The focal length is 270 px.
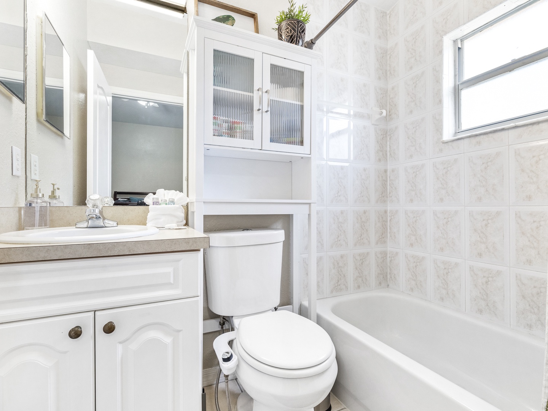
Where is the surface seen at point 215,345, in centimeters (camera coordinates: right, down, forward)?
(-27, 64, 122)

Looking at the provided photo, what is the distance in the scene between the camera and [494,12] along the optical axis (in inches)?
57.3

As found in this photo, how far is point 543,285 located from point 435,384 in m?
0.76

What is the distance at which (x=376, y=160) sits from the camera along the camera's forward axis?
200 cm

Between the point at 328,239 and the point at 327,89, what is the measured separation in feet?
3.33

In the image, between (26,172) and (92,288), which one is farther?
(26,172)

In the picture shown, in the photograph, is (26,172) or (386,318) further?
(386,318)

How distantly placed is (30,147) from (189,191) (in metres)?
0.67

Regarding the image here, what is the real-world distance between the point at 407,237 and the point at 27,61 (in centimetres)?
224

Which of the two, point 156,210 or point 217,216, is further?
point 217,216

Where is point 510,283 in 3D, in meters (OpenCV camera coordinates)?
(1.16, 0.39, 1.36)

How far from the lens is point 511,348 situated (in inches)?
50.6

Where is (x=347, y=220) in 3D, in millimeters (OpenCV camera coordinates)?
(510, 105, 1892)

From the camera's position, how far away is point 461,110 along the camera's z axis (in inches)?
65.2

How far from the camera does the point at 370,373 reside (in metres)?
1.20

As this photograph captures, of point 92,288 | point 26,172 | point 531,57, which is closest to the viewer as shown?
point 92,288

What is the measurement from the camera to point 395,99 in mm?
1977

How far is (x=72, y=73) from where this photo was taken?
1.22 meters

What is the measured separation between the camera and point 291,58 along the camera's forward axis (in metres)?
1.46

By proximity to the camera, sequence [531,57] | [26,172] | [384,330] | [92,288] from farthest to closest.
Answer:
[384,330]
[531,57]
[26,172]
[92,288]

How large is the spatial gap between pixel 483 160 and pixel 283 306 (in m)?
1.38

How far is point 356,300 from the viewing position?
5.93 ft

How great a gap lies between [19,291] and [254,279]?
904 mm
